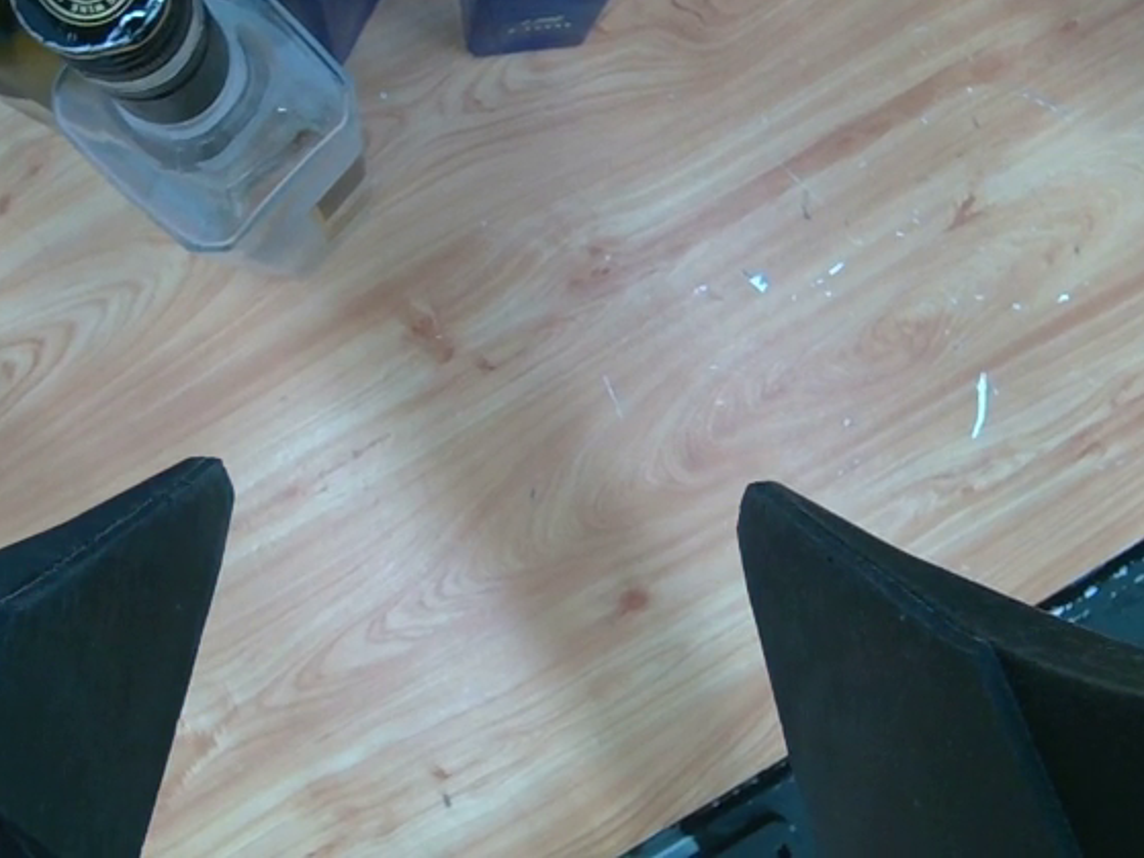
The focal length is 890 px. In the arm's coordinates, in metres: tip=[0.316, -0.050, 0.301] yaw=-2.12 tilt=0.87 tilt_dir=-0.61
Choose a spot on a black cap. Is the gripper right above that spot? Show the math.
Black cap: at (197, 103)
Spot straight below the gripper: (446, 411)
Error right in the picture ≈ -0.062 m
Error up in the picture ≈ 0.078 m
Picture right, in the arm's axes = (cos(yaw), sin(yaw)) = (cos(-2.12), sin(-2.12)) = (-0.522, -0.853)
Picture up, in the arm's axes = (-sin(yaw), cos(yaw)) = (0.853, -0.522)
Move = error right · picture right + error up · picture up = -0.062 · (-0.522, -0.853) + 0.078 · (0.853, -0.522) = (0.099, 0.012) m
Target = tip + move = (0.316, -0.050) + (0.099, 0.012) = (0.415, -0.038) m
Length of the move = √(0.099² + 0.012²) = 0.100 m
Lined up (within 0.02 m)? 0.100 ≥ 0.02, so no
